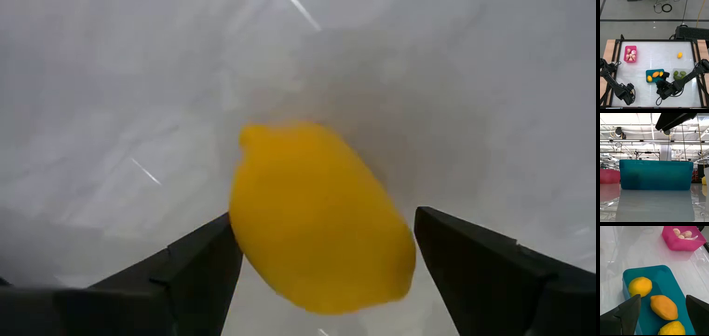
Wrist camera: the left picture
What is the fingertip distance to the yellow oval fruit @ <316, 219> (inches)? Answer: Approximately 1.1 inches.
